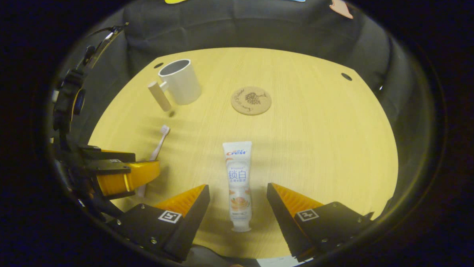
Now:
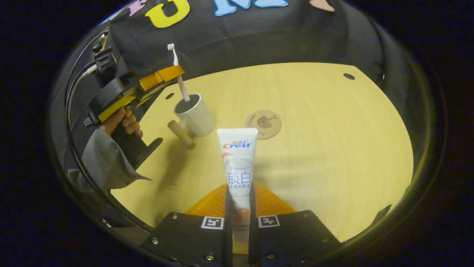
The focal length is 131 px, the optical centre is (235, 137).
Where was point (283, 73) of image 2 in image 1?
[281, 59]
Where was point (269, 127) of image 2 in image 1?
[258, 104]
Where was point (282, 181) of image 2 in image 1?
[265, 164]
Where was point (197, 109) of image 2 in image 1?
[183, 73]
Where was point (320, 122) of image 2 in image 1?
[312, 110]
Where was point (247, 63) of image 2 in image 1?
[246, 45]
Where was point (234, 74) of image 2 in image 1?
[229, 52]
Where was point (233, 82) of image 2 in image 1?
[227, 58]
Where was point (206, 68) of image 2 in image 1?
[202, 43]
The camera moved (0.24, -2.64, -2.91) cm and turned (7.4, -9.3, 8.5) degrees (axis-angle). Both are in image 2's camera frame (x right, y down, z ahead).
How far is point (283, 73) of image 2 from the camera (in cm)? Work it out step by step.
Same point in image 1: (281, 59)
Lens distortion: too large to triangulate
Estimated depth ≈ 44.5 cm
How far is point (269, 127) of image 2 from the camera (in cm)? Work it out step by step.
Same point in image 1: (258, 104)
Lens distortion: too large to triangulate
Estimated depth ≈ 29.7 cm
